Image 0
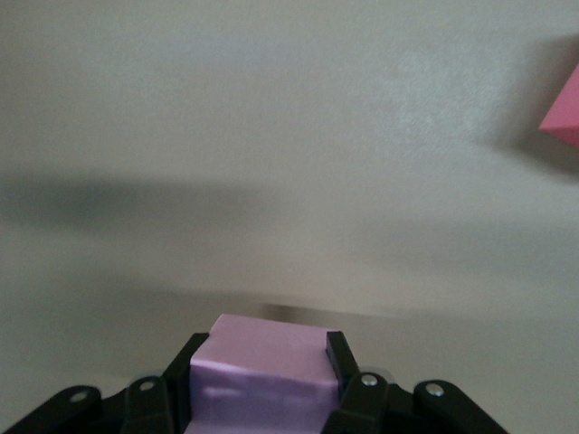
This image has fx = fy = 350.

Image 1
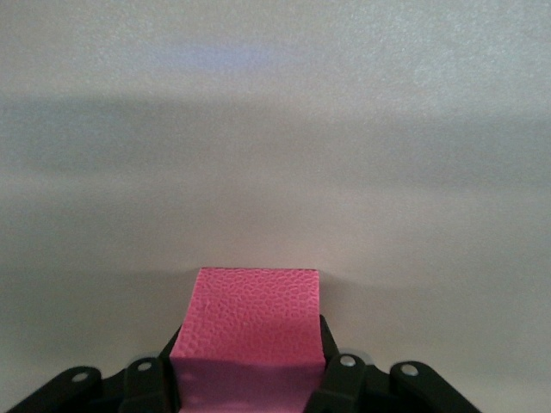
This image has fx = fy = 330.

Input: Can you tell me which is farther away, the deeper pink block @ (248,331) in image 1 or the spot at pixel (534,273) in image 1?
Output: spot at pixel (534,273) in image 1
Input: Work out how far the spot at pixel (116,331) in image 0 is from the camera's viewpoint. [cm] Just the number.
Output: 22.4
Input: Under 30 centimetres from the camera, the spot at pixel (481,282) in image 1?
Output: yes
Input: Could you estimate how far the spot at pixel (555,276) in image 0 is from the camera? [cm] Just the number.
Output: 21.1
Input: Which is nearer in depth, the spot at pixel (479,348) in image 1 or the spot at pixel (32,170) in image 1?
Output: spot at pixel (32,170) in image 1
